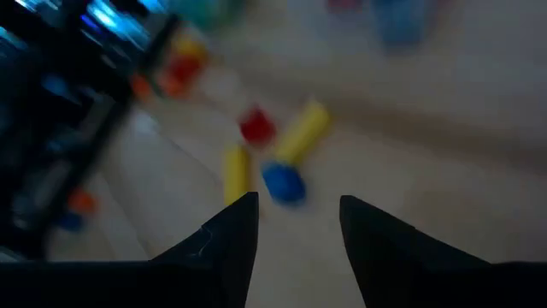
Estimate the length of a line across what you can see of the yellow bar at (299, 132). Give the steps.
True size ≈ 3.0 cm
Edges: (290, 125), (314, 144)
Size in the image = √((314 - 290)² + (144 - 125)²) = 31 px
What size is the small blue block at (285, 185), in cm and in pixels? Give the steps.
True size ≈ 4.1 cm
Edges: (274, 162), (294, 202)
Size in the image = √((294 - 274)² + (202 - 162)²) = 45 px
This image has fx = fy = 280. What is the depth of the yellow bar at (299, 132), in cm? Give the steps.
Distance = focal length · true size / size in the image = 280 · 3.0 / 31 = 27.1 cm
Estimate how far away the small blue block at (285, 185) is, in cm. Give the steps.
Distance = focal length · true size / size in the image = 280 · 4.1 / 45 = 25.5 cm
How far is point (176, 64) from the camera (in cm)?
46.5
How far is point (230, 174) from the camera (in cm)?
30.3
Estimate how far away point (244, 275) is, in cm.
8.1
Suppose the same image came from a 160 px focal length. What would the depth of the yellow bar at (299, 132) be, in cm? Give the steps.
Distance = focal length · true size / size in the image = 160 · 3.0 / 31 = 15.5 cm
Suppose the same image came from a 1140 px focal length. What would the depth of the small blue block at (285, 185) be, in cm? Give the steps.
Distance = focal length · true size / size in the image = 1140 · 4.1 / 45 = 103.9 cm
